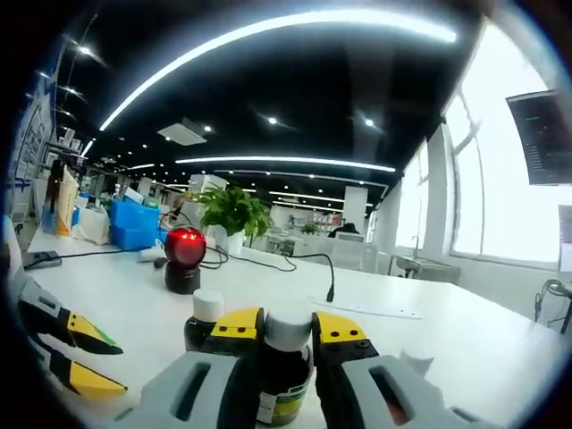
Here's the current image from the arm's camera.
[request] closer to camera: point (155, 127) or point (214, 197)?
[reply] Point (214, 197)
[request] please estimate depth for point (284, 214)
[reply] 527 cm
[request] please estimate depth for point (252, 68)
[reply] 190 cm
[request] Along the viewing direction, how far away is point (424, 309)?
[reply] 40 cm
[request] how far away is point (252, 357) from the camera in this shot
[reply] 6 cm
[request] I'd like the distance from the camera to point (217, 92).
[reply] 236 cm
